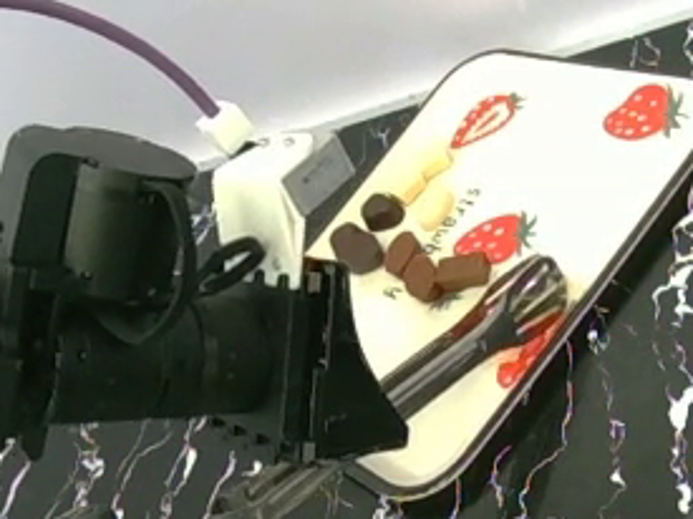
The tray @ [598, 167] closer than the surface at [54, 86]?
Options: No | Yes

Yes

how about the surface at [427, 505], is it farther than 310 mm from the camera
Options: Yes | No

Yes

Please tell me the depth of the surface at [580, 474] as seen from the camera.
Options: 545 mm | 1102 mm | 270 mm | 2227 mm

545 mm

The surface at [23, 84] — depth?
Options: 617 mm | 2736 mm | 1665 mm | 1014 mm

1014 mm

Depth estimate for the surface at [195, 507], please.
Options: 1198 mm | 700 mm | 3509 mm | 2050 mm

700 mm

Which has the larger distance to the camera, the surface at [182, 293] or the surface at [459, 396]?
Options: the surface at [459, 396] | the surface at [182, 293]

the surface at [459, 396]

